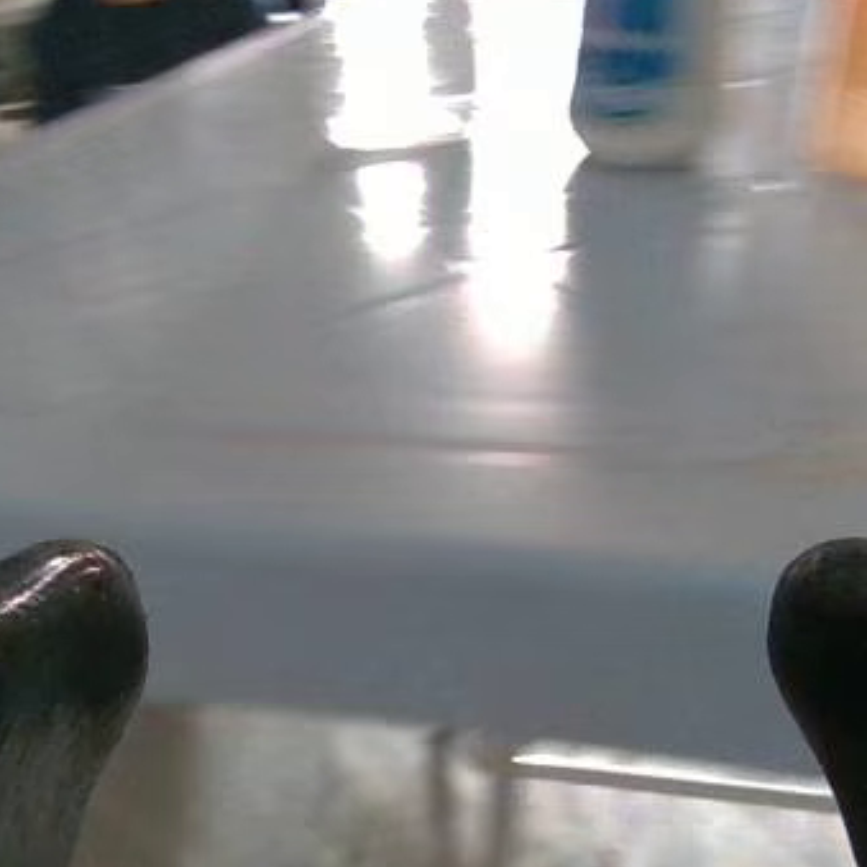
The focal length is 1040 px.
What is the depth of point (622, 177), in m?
0.329
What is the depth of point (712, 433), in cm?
19.5
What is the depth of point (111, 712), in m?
0.101
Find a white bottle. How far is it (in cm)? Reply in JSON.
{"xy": [653, 44], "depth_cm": 32.1}
